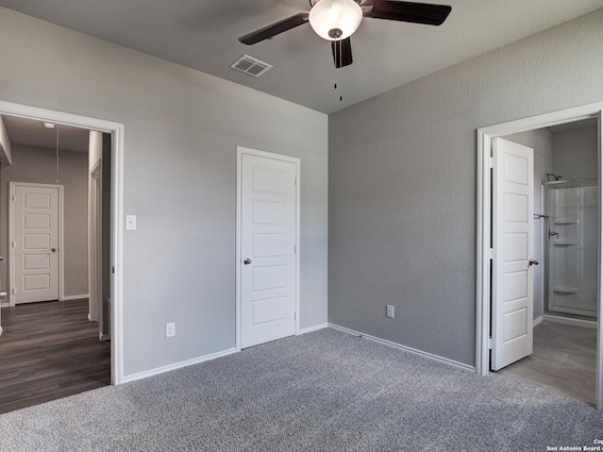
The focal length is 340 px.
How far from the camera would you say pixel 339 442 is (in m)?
1.94

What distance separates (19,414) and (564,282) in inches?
238

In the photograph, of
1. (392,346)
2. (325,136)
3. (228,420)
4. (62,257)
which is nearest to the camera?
(228,420)

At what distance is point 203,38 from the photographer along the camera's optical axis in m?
2.59

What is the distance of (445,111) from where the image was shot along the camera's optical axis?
122 inches

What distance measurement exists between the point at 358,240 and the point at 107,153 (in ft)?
9.83

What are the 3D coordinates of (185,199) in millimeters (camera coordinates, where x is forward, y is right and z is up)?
(3043, -1055, 242)

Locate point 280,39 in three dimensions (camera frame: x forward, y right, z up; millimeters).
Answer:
(2593, -165, 1440)

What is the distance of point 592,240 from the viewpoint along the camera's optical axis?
14.5ft

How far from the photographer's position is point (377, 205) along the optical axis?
368 centimetres

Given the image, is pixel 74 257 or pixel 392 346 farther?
pixel 74 257

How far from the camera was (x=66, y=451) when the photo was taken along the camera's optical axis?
1861mm

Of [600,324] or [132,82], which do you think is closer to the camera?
[600,324]

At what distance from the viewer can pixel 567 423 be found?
7.00 feet

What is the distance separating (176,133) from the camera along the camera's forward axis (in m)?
2.99

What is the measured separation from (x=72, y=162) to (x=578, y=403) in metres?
7.69

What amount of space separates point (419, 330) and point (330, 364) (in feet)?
3.11

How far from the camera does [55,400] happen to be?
7.92 feet

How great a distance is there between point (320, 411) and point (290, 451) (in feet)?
1.50

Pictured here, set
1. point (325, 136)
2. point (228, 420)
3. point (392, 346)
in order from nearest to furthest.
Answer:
point (228, 420) < point (392, 346) < point (325, 136)

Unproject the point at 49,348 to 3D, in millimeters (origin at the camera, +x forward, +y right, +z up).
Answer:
(3528, -2669, -1296)

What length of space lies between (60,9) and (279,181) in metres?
2.27

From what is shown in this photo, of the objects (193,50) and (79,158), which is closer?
(193,50)
